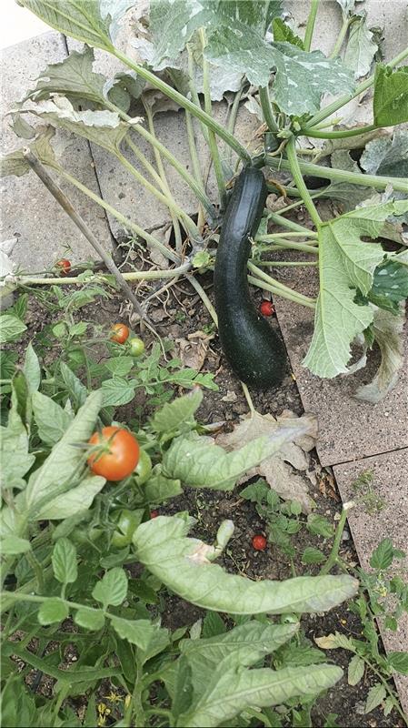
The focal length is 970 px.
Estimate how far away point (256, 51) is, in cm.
114.6
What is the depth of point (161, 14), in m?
1.296
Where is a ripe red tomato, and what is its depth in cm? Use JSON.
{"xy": [114, 453], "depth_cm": 91.8}
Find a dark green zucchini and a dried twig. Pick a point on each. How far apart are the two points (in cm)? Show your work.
Dark green zucchini: pixel (233, 290), depth: about 133.3 cm
Dried twig: pixel (84, 228), depth: about 120.8 cm
Gap across the image: about 20.1 cm
Depth gap = 133.3 - 120.8 = 12.5 cm
Total distance = sqrt(gap across the image^2 + depth gap^2) = sqrt(20.1^2 + 12.5^2) = 23.7 cm
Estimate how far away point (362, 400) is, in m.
1.395
